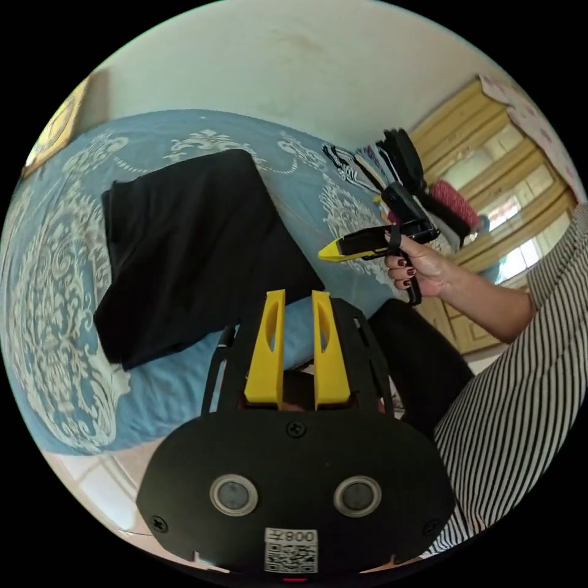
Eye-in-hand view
> What's the straight distance from the spot at (313, 231) over to the spot at (241, 229)?
Options: 16.9 centimeters | 32.8 centimeters
16.9 centimeters
> Camera-to-spot at (343, 384) range?
Options: 3.8 centimeters | 2.3 centimeters | 6.5 centimeters | 1.4 centimeters
6.5 centimeters
> How much distance separates the camera from the spot at (421, 167)?
Options: 34.6 centimeters | 18.9 centimeters | 63.3 centimeters
63.3 centimeters
> Report the depth value at the spot at (241, 229).
Options: 13.5 centimeters | 25.0 centimeters
25.0 centimeters
> Judging from the image, how far is the spot at (162, 264) from the spot at (342, 422)?
Options: 13.5 centimeters | 23.8 centimeters | 7.6 centimeters | 42.2 centimeters
23.8 centimeters
> What is the depth value of the spot at (342, 422)?
Options: 2.4 centimeters | 4.7 centimeters | 9.2 centimeters
4.7 centimeters
> I want the depth gap: how far behind the spot at (162, 264) is the spot at (413, 391)?
Options: 12.2 centimeters | 6.6 centimeters
12.2 centimeters
